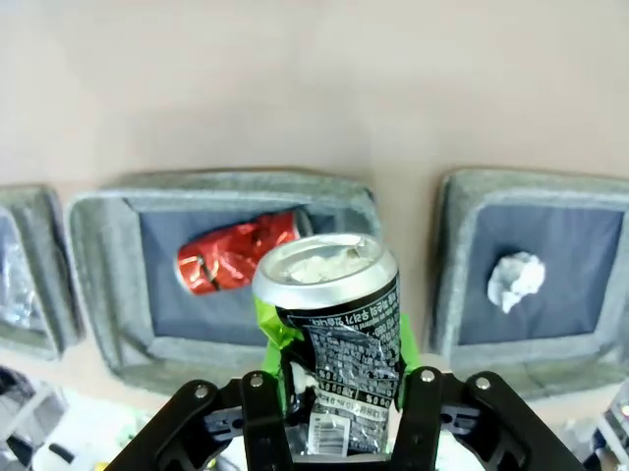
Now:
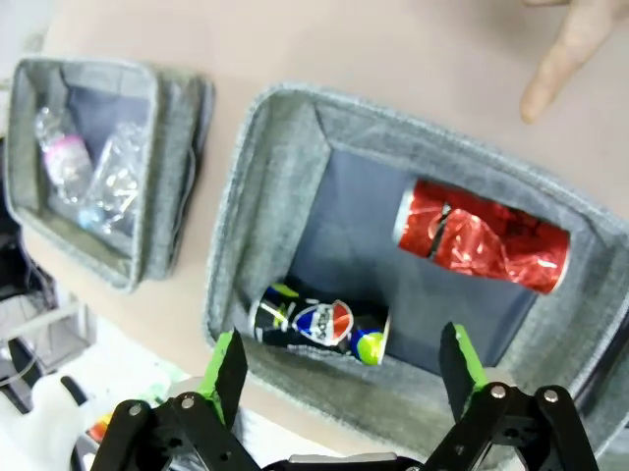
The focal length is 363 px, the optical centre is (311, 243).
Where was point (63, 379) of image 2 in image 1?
[51, 447]
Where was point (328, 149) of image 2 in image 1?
[136, 215]
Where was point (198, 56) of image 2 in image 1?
[37, 171]
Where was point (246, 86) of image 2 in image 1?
[73, 185]
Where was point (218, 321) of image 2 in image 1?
[114, 362]
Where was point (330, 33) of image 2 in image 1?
[111, 125]
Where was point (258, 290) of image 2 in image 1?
[139, 329]
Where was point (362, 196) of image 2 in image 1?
[171, 239]
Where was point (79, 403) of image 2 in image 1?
[69, 461]
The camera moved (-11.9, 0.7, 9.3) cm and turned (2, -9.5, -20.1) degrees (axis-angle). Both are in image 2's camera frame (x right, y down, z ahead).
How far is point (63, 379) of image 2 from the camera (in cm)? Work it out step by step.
Match in image 1: (51, 447)
Lens distortion: too large to triangulate
Depth by eye ≈ 45.2 cm
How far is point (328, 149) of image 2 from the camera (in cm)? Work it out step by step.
Match in image 1: (136, 215)
Lens distortion: too large to triangulate
Depth by eye ≈ 28.6 cm
